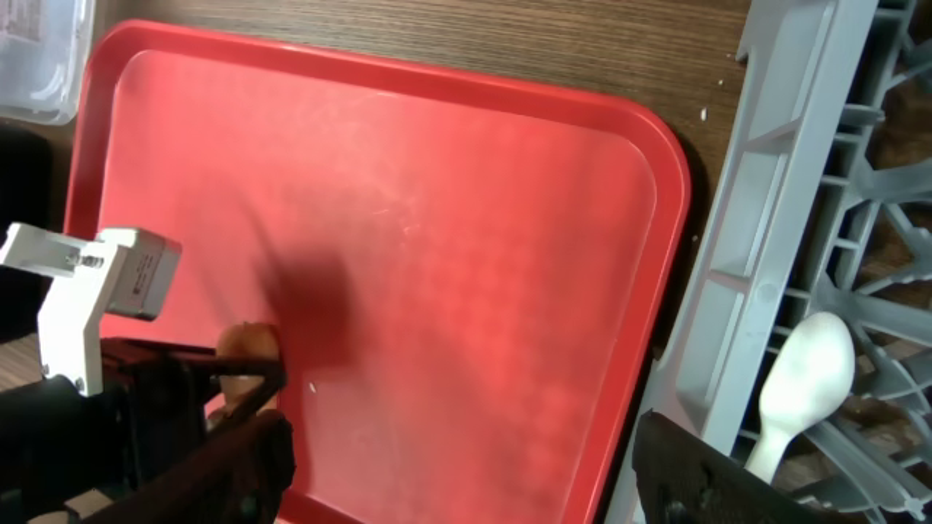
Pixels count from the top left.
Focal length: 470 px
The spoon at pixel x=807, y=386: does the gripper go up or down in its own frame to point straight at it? down
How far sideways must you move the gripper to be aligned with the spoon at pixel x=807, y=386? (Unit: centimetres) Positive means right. +13.4
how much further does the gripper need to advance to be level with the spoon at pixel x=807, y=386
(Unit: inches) 2.9
